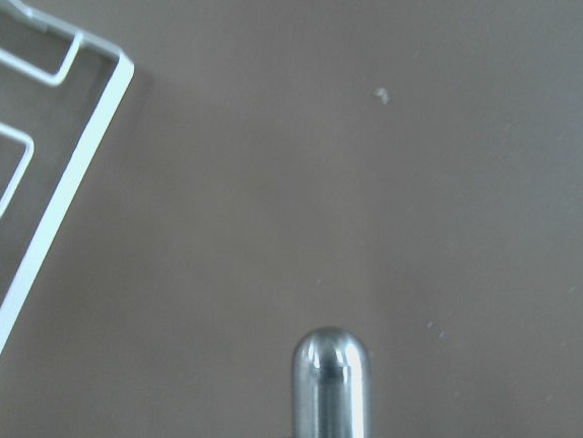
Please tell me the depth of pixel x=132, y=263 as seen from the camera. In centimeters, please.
23.8 centimeters
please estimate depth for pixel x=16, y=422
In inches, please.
9.2 inches
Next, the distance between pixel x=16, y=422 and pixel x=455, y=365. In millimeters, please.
215 millimeters
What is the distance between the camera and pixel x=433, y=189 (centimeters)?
23.1 centimeters
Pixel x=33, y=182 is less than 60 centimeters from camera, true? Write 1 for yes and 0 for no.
1
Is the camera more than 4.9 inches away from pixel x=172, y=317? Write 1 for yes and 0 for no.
1
